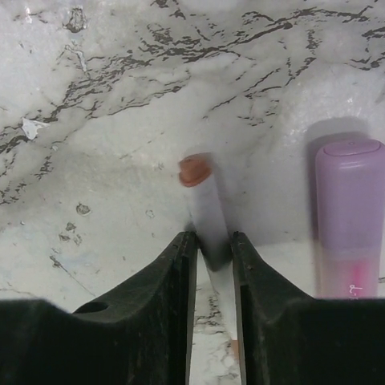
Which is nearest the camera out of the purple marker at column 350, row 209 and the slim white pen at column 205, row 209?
The purple marker.

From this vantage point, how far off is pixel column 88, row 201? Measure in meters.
0.149 m.

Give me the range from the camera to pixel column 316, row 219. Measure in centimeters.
14.1 cm.

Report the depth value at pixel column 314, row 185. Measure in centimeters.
13.3 cm.

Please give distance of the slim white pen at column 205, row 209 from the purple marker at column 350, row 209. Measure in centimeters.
5.5 cm.

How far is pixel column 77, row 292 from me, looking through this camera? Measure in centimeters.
17.8 cm.

